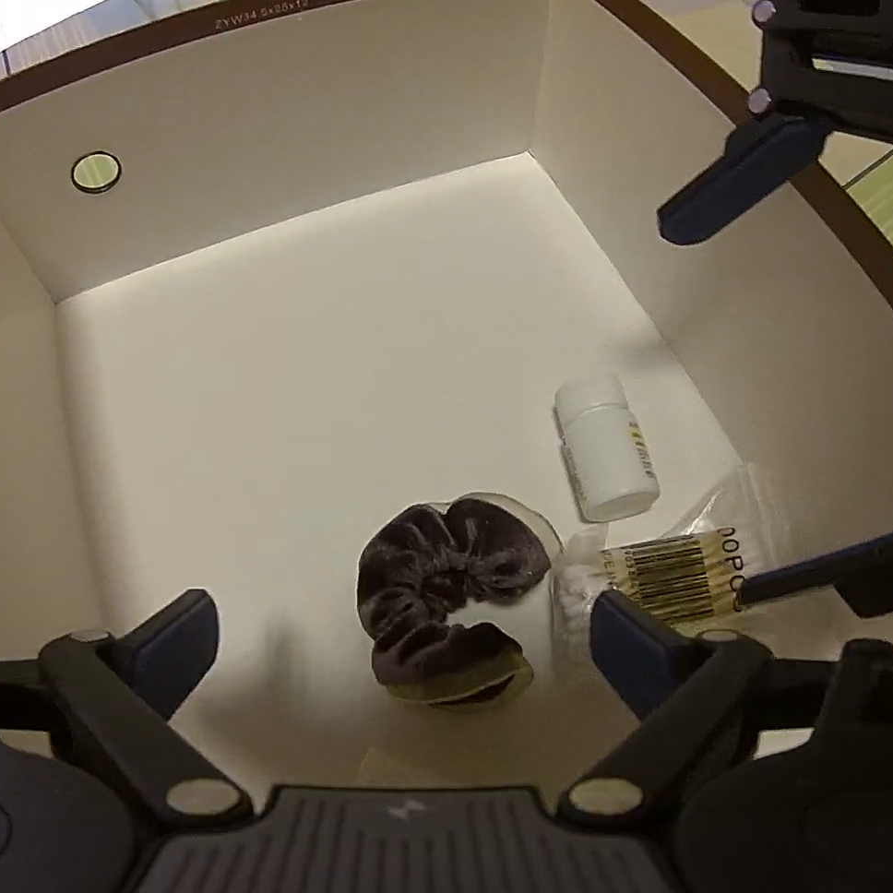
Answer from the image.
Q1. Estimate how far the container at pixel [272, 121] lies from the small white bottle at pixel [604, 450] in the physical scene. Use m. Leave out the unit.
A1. 0.175

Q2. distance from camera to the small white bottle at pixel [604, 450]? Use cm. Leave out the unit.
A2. 22.0

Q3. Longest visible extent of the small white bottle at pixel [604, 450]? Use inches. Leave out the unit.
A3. 2.1

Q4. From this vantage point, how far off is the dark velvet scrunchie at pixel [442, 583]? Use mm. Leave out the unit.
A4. 193

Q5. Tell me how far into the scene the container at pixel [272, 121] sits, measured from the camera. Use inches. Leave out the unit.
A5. 9.7

